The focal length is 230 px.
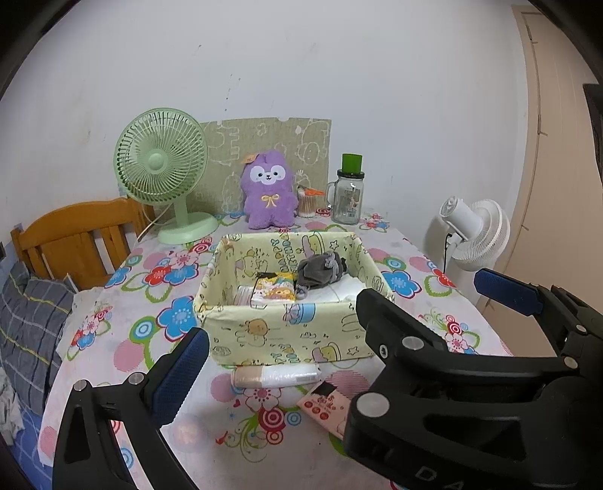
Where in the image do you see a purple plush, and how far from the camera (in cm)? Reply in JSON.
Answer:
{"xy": [268, 190], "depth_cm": 54.3}

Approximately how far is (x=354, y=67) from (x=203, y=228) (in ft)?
2.08

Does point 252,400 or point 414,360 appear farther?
point 252,400

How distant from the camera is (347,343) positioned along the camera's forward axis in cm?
23.5

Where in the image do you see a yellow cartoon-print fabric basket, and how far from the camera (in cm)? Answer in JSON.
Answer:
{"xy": [286, 332], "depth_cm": 20.9}

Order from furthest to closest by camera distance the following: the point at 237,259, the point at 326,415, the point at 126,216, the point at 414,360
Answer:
the point at 126,216
the point at 237,259
the point at 326,415
the point at 414,360

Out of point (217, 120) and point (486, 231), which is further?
point (486, 231)

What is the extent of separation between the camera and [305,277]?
27.1cm

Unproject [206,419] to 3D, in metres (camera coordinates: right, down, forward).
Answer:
(-0.100, 0.161, 0.184)

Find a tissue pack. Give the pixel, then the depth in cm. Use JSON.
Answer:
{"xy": [275, 290], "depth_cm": 26.4}

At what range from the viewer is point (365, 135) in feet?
2.02

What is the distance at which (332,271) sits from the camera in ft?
0.90

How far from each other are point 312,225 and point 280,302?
37.9 cm

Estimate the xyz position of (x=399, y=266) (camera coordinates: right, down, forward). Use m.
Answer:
(0.190, 0.006, 0.436)

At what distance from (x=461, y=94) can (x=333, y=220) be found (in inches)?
29.30

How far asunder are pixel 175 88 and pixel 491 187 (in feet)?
4.25

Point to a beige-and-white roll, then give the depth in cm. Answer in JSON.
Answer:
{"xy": [275, 375], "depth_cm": 22.2}

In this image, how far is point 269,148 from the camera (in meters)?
0.59

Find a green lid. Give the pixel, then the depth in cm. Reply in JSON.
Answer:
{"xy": [352, 164], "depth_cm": 52.8}

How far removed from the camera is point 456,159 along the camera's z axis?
0.69 meters

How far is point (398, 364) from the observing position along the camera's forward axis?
0.197 feet

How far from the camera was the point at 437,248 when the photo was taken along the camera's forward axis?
2.944 ft

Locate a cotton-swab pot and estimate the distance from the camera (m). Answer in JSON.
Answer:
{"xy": [307, 204], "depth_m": 0.617}
